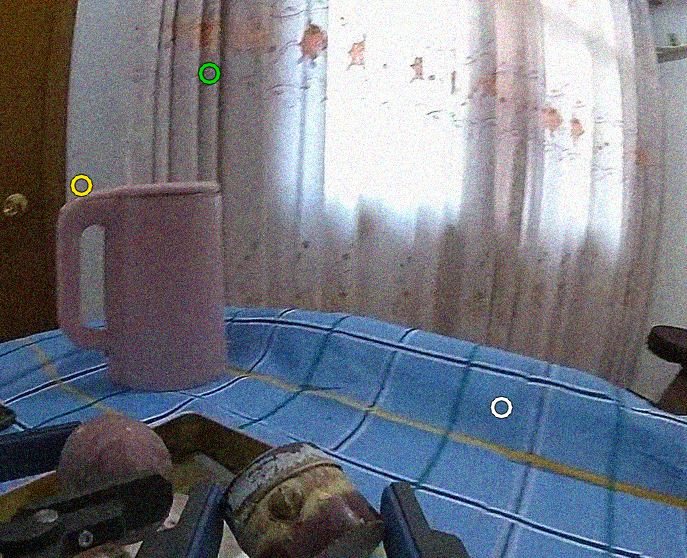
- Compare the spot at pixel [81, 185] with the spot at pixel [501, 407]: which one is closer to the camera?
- the spot at pixel [501, 407]
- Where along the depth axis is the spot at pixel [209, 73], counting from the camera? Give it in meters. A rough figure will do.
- 0.98 metres
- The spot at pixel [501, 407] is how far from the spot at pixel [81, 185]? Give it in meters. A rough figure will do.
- 1.01 metres
